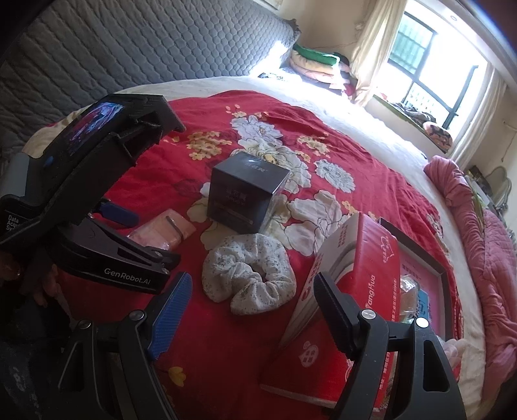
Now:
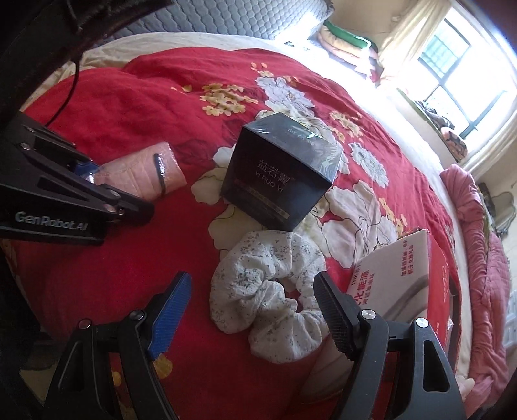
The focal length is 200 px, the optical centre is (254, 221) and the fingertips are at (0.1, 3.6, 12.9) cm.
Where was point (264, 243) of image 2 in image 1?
[236, 241]
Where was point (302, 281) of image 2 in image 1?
[266, 263]
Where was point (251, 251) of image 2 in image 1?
[227, 245]
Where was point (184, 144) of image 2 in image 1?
[179, 183]
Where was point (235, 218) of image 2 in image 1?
[218, 230]
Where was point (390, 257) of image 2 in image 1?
[333, 239]
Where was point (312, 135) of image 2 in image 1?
[264, 164]
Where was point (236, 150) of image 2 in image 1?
[211, 184]
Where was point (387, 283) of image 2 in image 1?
[328, 256]
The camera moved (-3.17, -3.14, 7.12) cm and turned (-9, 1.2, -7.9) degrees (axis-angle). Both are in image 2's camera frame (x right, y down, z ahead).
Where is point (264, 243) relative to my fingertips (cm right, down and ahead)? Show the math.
In image 1: (236, 241)
Lens distortion: small
Corrected for the turn = (236, 241) rotated by (9, -1.2, 7.9) degrees = (231, 207)
Disparity in y = 207 - 243 = -36 px
Pixels from centre = 207 - 221 = -14 px
Depth = (focal length * move down - pixels from centre * move ahead) / disparity = (200 * (-3.14) - (-14) * 7.12) / (-36) = (-628 - (-99.68)) / (-36) = -528.32 / (-36) = 14.7 cm
Right of the camera = (x - centre x) * depth / focal length = (264 - 254) * 14.7 / 200 = 0.7 cm
Down from the camera = (y - centre y) * depth / focal length = (243 - 221) * 14.7 / 200 = 1.6 cm
Offset = (right, down, depth) - fingertips = (0.7, 1.6, 14.7) - (0.1, 3.6, 12.9) = (0.6, -2.0, 1.8) cm
If I closed now, would that point be between the fingertips? no
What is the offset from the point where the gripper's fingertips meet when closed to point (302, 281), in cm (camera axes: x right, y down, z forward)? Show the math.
In image 1: (266, 263)
Lens distortion: small
Corrected for the turn = (266, 263) rotated by (9, -1.2, 7.9) degrees = (258, 232)
Disparity in y = 232 - 281 = -49 px
Pixels from centre = 232 - 221 = 11 px
Depth = (focal length * move down - pixels from centre * move ahead) / disparity = (200 * (-3.14) - 11 * 7.12) / (-49) = (-628 - 78.32) / (-49) = -706.32 / (-49) = 14.4 cm
Right of the camera ~ 3.6 cm
Down from the camera ~ 4.5 cm
Offset = (right, down, depth) - fingertips = (3.6, 4.5, 14.4) - (0.1, 3.6, 12.9) = (3.5, 0.9, 1.5) cm
If I closed now, would that point be between the fingertips? maybe
